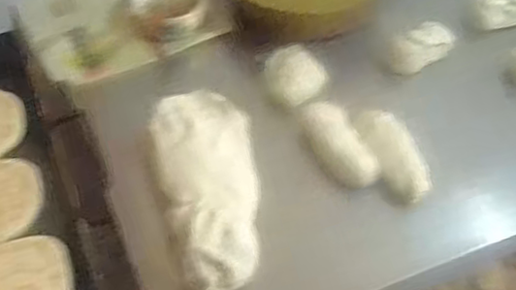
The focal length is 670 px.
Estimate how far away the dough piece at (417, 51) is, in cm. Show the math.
Edge pixels: (388, 65), (454, 33)
Physical size ≈ 10.0 cm
Size in pixels = √((454 − 388)² + (65 − 33)²) = 73 px
Depth = focal length × physical size / size in pixels = 670 × 10.0 / 73 = 91.8 cm
